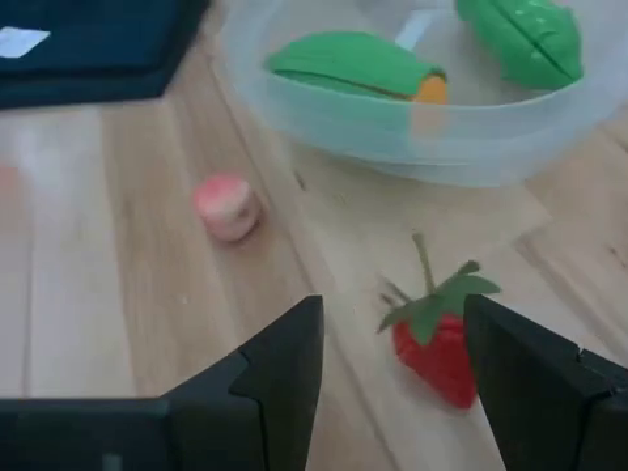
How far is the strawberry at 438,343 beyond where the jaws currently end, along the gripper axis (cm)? 0.9
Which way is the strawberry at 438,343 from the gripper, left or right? right
